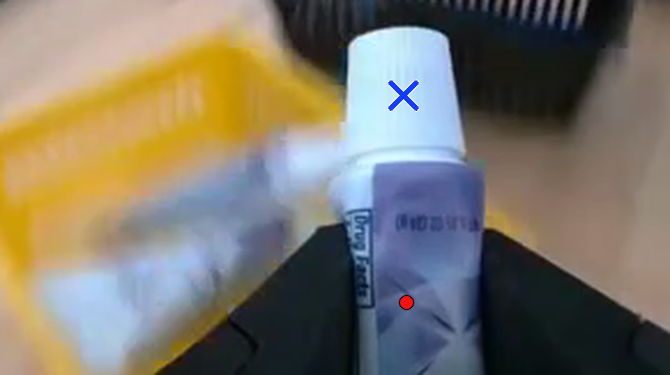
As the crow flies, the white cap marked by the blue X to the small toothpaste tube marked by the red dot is 30 mm.
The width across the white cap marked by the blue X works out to 16 mm.
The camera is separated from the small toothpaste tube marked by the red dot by 88 mm.
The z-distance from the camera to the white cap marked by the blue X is 105 mm.
